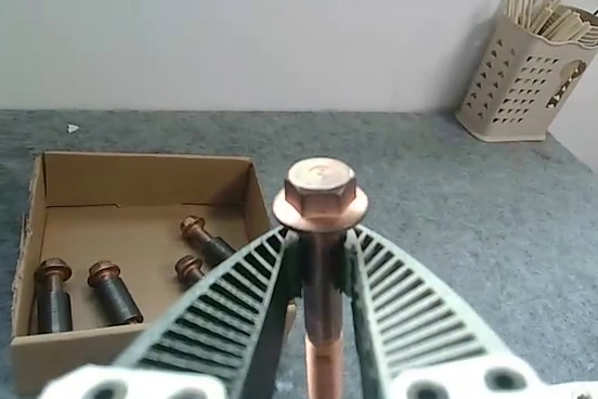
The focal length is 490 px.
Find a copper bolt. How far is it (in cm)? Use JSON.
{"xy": [187, 268], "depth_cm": 34.8}
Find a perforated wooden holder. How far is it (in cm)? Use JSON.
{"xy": [527, 75], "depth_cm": 61.8}
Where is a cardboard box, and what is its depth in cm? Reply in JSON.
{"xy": [101, 206], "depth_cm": 38.9}
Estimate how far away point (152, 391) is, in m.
0.073
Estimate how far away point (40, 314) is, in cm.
29.2
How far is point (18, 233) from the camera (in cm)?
35.0
